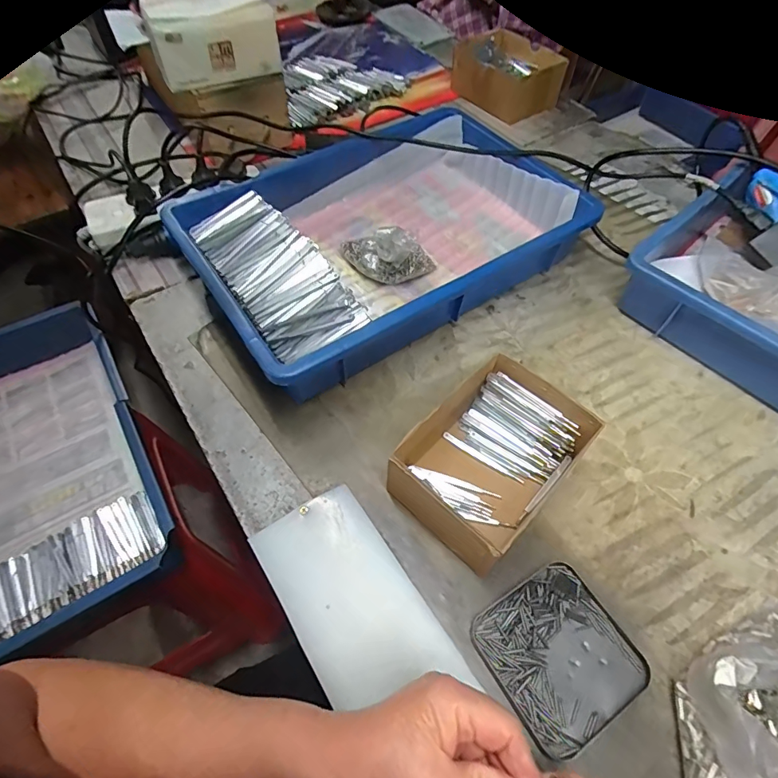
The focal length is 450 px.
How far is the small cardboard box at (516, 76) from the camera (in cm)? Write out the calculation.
Edges: (454, 51), (558, 100)
Real size ≈ 18.8 cm
Size in the image = √((558 − 454)² + (100 − 51)²) = 115 px
Distance from the camera = focal length × real size / size in the image = 450 × 18.8 / 115 = 73.6 cm
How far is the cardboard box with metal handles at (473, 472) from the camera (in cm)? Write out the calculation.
Edges: (547, 382), (427, 530)
Real size ≈ 16.4 cm
Size in the image = √((547 − 427)² + (530 − 382)²) = 191 px
Distance from the camera = focal length × real size / size in the image = 450 × 16.4 / 191 = 38.6 cm
